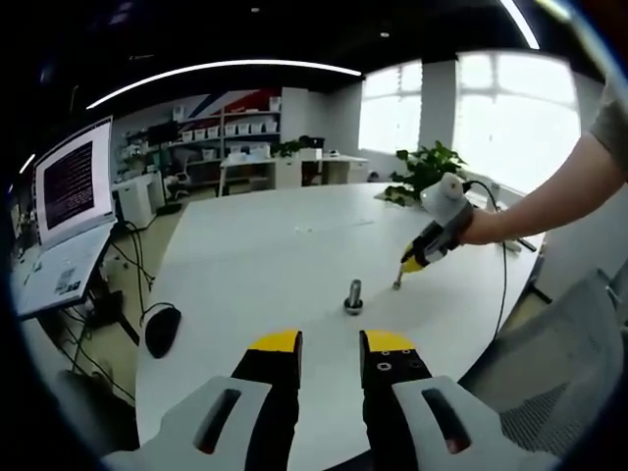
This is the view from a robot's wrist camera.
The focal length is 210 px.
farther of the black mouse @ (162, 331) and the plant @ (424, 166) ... The plant
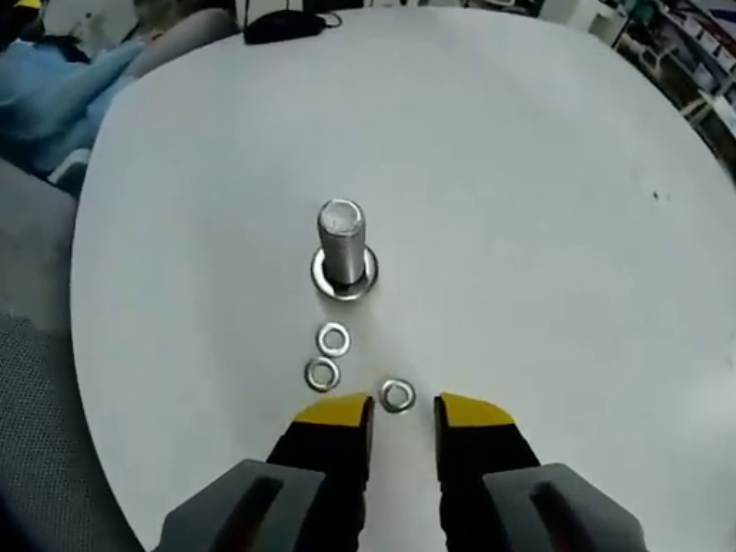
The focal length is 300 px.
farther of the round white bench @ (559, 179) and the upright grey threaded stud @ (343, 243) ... The round white bench
